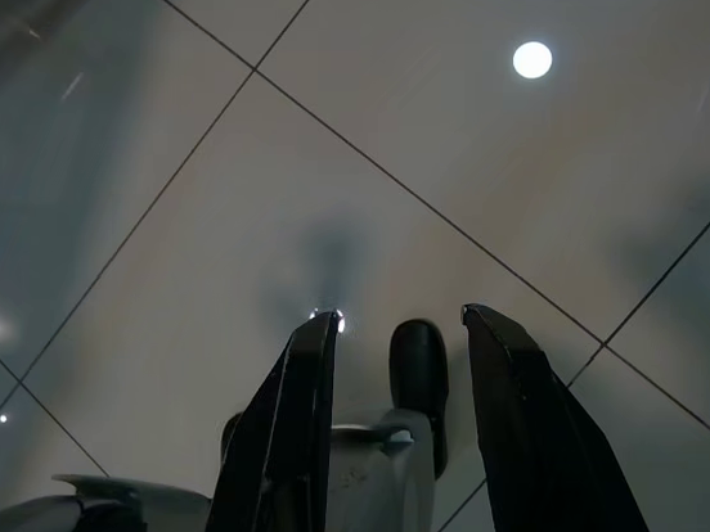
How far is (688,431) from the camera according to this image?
0.584m

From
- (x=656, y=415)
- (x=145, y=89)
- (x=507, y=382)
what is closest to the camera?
(x=507, y=382)

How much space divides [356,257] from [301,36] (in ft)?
1.071

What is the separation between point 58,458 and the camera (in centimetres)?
77.6

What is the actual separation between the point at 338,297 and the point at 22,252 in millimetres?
534

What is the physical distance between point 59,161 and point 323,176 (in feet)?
1.485

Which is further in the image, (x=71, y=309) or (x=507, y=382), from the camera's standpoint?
(x=71, y=309)

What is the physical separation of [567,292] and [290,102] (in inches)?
17.51

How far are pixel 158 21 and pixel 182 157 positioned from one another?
231 mm

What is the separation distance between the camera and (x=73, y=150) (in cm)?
81.9

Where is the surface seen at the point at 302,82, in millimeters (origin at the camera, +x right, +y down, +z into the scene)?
(-73, -257, 713)

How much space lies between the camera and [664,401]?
1.934 feet

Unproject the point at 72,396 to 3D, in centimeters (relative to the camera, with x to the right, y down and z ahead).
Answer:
(-42.3, 19.5, 77.9)

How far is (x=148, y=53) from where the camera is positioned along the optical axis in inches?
31.30

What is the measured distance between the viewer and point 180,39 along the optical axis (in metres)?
0.780

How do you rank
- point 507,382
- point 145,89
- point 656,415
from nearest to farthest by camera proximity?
1. point 507,382
2. point 656,415
3. point 145,89

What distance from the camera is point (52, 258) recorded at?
812 millimetres

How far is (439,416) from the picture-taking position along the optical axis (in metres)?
0.631

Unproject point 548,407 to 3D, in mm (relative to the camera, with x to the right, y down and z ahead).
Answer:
(29, 21, 78)

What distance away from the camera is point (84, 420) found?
2.531 ft

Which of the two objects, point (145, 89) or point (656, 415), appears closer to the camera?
point (656, 415)

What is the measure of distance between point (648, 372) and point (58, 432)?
813mm

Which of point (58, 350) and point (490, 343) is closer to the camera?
point (490, 343)
